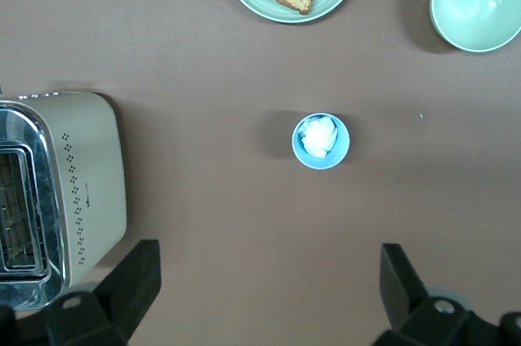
**What's the sideways correction so the jaws line up with the toaster? Roughly is fine.**
Left by 0.26 meters

**What is the lateral distance, with direction, from the gripper tips to the light-blue tapered plastic cup at [337, 154]? Roughly is fine.**
Right by 0.07 meters

